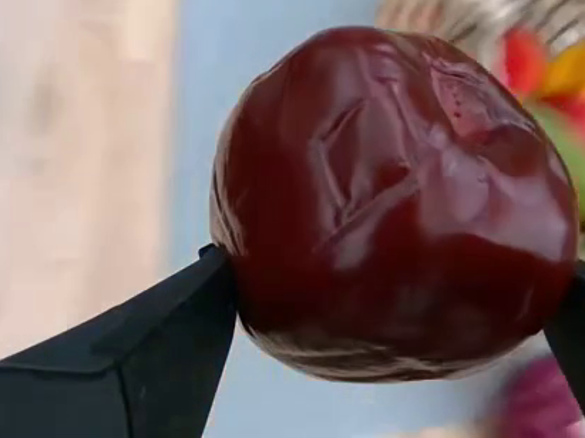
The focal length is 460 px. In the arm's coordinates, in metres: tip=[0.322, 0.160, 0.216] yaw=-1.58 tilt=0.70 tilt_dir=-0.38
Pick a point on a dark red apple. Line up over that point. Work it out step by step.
Dark red apple: pixel (394, 204)
Spot straight below the gripper: (394, 263)
Error right in the image ≈ -0.013 m
Error up in the image ≈ 0.005 m
Image right, in the arm's axes = (cos(yaw), sin(yaw)) = (cos(-1.58), sin(-1.58)) = (-0.009, -1.000)
Image up, in the arm's axes = (-sin(yaw), cos(yaw)) = (1.000, -0.009)
Move = error right × image right + error up × image up = -0.013 × (-0.009, -1.000) + 0.005 × (1.000, -0.009) = (0.005, 0.013) m
New position = tip + move = (0.322, 0.160) + (0.005, 0.013) = (0.327, 0.173) m
Length of the move = √(0.005² + 0.013²) = 0.014 m
Lined up before moving (within 0.02 m)? 0.014 < 0.02, so yes
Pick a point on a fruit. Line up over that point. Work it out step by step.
Fruit: pixel (244, 280)
Spot straight below the gripper: (394, 263)
Error right in the image ≈ -0.035 m
Error up in the image ≈ -0.005 m
Image right, in the arm's axes = (cos(yaw), sin(yaw)) = (cos(-1.58), sin(-1.58)) = (-0.009, -1.000)
Image up, in the arm's axes = (-sin(yaw), cos(yaw)) = (1.000, -0.009)
Move = error right × image right + error up × image up = -0.035 × (-0.009, -1.000) + (-0.005) × (1.000, -0.009) = (-0.005, 0.035) m
New position = tip + move = (0.322, 0.160) + (-0.005, 0.035) = (0.317, 0.195) m
Length of the move = √((-0.005)² + 0.035²) = 0.035 m
Lined up before moving (within 0.02 m)? 0.035 ≥ 0.02, so no
